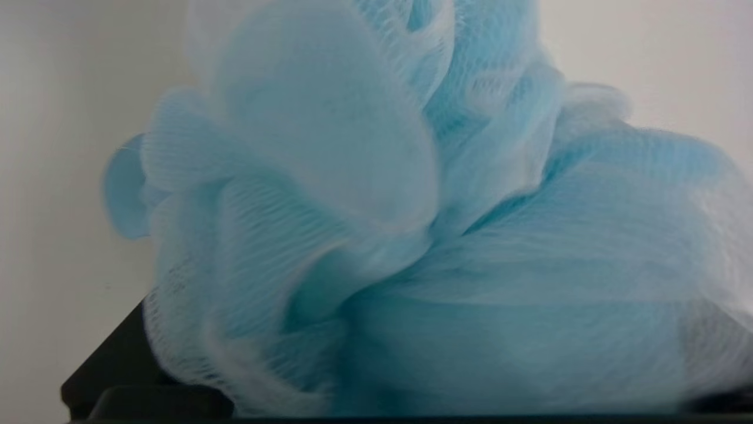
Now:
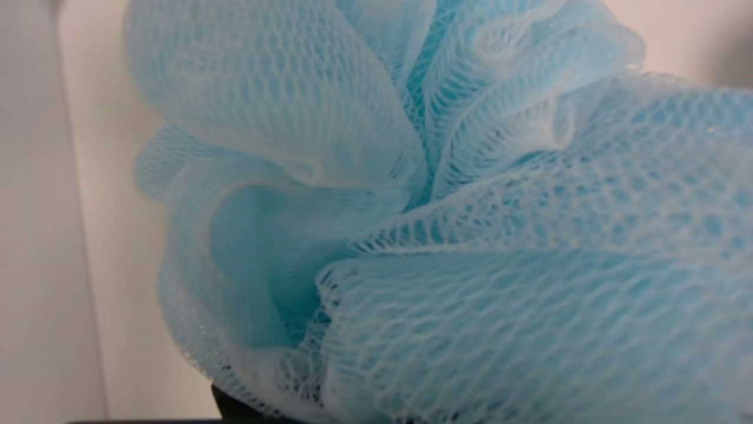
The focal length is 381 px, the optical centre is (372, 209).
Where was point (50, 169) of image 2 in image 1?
out of view
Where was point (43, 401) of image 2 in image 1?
out of view
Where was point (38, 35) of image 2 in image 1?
out of view
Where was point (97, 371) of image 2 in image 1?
out of view
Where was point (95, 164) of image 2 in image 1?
out of view
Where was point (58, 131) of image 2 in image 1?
out of view
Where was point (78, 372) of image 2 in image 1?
out of view
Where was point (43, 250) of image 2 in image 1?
out of view
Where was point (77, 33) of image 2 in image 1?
out of view
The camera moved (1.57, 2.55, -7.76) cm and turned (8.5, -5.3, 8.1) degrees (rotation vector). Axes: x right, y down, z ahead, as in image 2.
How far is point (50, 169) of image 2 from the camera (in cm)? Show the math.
Match in image 1: out of view, so can't triangulate
Depth by eye: about 23.4 cm
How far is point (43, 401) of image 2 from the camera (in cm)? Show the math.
Match in image 1: out of view, so can't triangulate
Depth by eye: about 21.3 cm
